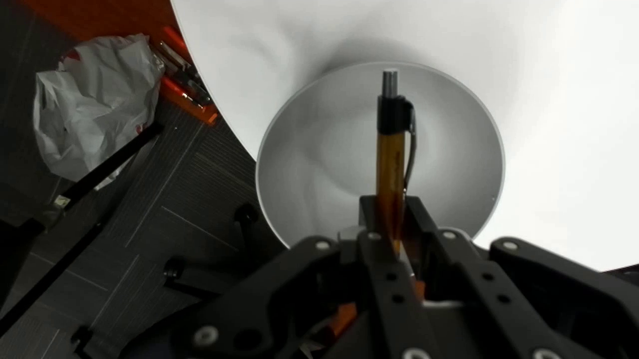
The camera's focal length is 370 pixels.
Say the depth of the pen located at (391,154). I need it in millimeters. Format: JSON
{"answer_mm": 144}
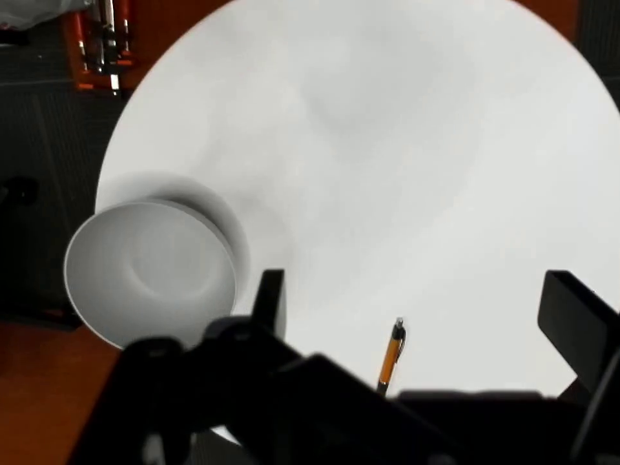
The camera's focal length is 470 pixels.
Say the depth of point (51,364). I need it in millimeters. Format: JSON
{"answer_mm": 1456}
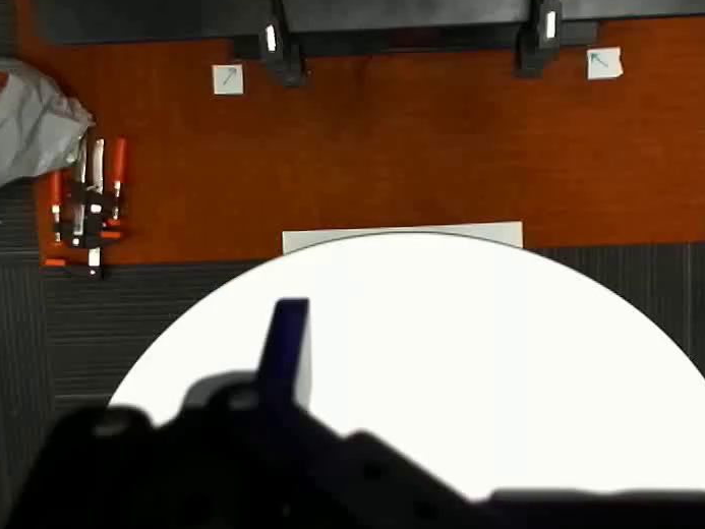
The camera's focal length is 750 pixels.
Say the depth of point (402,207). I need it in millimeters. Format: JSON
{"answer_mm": 1330}
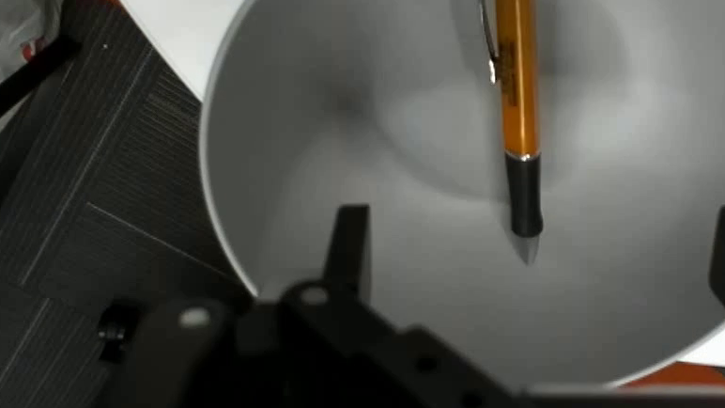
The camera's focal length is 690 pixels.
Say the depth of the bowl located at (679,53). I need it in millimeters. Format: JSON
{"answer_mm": 216}
